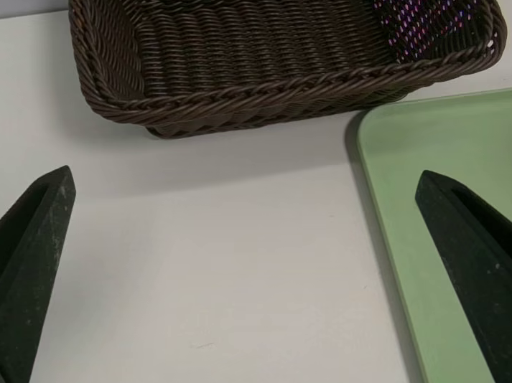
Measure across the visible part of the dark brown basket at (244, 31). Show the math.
Physical size ≈ 29.8 cm
Opposite edges: (72, 36), (505, 36)
Apparent size = 505 - 72 = 433 px
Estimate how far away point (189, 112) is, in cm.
30.0
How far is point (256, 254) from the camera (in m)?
0.36
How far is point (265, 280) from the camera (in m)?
0.35
